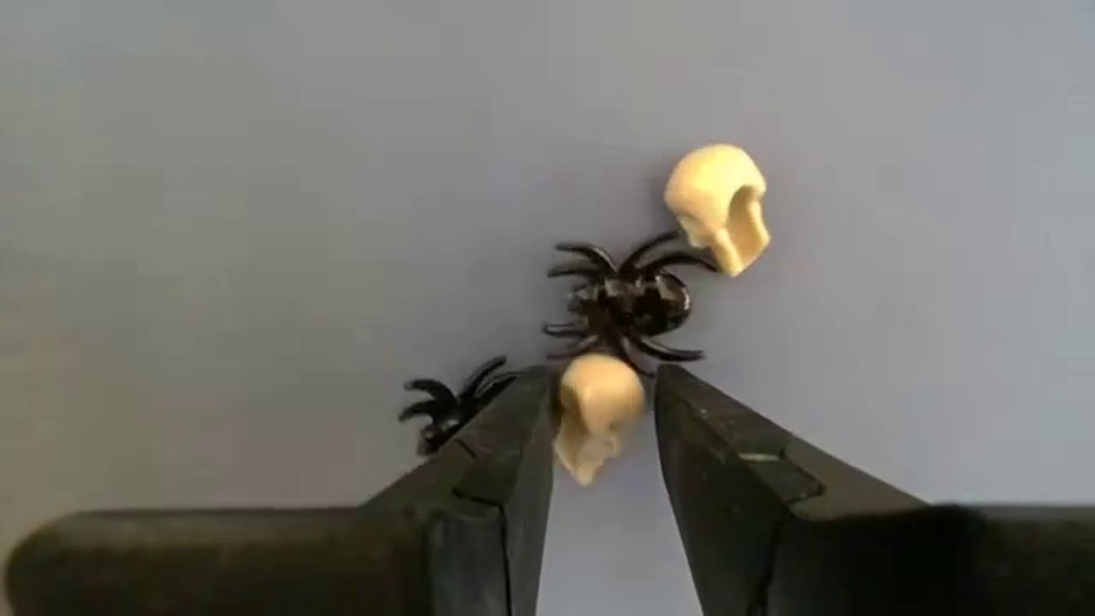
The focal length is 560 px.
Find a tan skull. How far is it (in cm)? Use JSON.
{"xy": [603, 399], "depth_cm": 10.1}
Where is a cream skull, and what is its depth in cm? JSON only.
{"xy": [716, 187], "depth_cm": 9.2}
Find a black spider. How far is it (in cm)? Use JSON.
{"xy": [628, 305], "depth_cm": 10.6}
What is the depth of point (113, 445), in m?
0.107
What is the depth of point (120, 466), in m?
0.108
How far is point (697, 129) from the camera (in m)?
0.109
